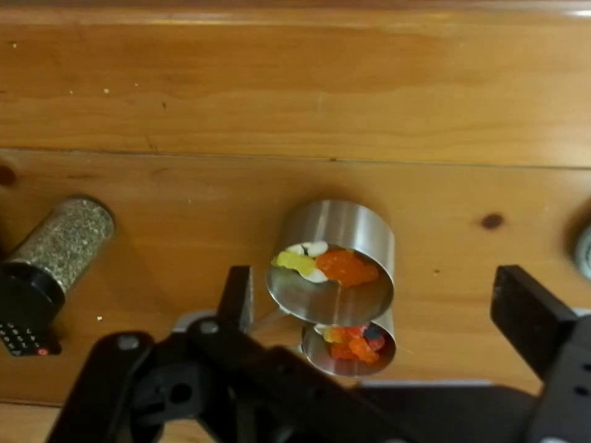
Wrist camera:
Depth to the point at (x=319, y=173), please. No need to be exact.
around 345 mm
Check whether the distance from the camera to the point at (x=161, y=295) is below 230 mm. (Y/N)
N
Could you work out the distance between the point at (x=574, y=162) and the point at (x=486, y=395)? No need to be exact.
around 291 mm
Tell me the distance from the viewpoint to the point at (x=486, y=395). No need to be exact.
around 93 mm
